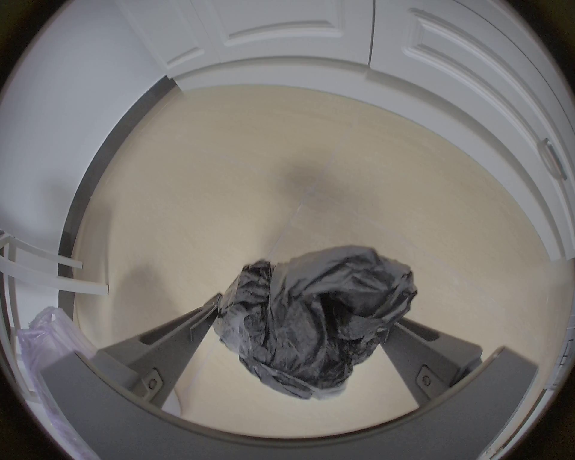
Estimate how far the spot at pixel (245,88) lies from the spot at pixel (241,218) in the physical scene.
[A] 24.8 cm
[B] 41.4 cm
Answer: [B]
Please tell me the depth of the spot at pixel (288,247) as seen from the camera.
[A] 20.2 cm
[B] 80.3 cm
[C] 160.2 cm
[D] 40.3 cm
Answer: [A]
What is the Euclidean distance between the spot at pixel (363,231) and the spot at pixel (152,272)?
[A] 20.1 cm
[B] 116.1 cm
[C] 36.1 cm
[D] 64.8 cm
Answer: [C]
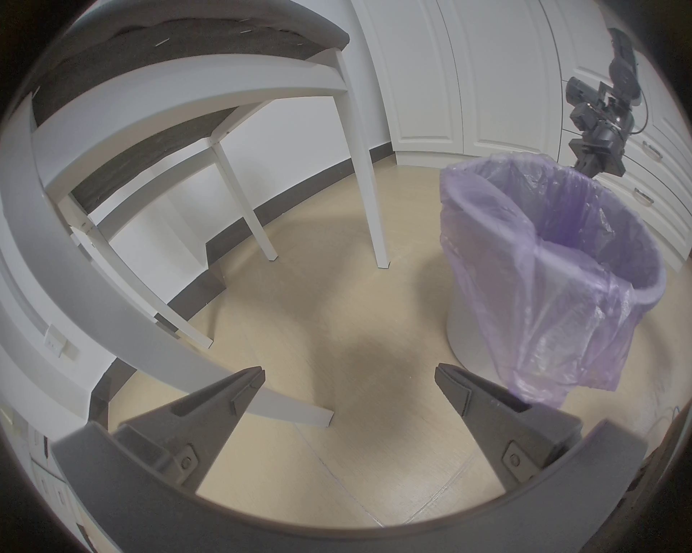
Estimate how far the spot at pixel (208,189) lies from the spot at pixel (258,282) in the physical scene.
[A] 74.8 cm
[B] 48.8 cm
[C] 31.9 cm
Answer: [B]
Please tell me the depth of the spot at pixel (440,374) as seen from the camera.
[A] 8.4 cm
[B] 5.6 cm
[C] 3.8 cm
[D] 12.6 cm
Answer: [A]
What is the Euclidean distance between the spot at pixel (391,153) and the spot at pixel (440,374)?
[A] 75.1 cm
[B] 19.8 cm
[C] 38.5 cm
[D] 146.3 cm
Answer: [D]
